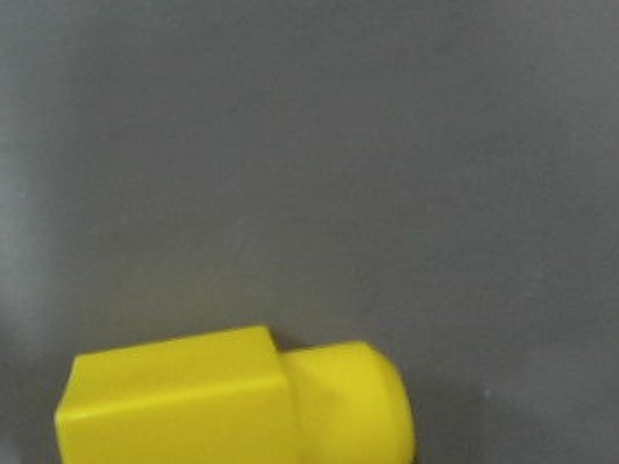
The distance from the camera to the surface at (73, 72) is 14.5 centimetres.
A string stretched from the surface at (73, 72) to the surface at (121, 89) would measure 0.9 centimetres.
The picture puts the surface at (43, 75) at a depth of 14.5 centimetres.
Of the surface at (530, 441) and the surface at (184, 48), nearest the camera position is the surface at (184, 48).
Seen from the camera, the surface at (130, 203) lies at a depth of 15.1 centimetres.
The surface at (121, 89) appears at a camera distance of 14.7 centimetres.
